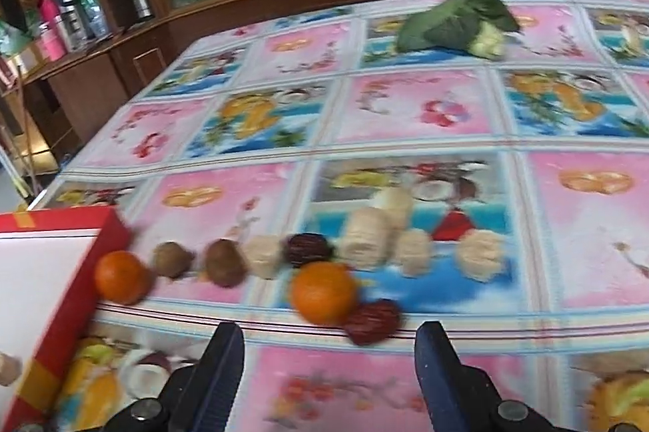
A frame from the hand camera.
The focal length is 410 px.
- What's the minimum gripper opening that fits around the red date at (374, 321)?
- The width of the red date at (374, 321) is 0.02 m.
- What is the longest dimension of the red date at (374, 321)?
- The object referred to as the red date at (374, 321) is roughly 0.03 m long.
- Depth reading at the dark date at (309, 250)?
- The depth of the dark date at (309, 250) is 0.22 m.
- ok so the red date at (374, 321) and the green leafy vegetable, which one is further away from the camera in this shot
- Of the red date at (374, 321) and the green leafy vegetable, the camera is farther from the green leafy vegetable.
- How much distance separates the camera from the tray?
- From where the picture was taken, the tray is about 0.20 m away.
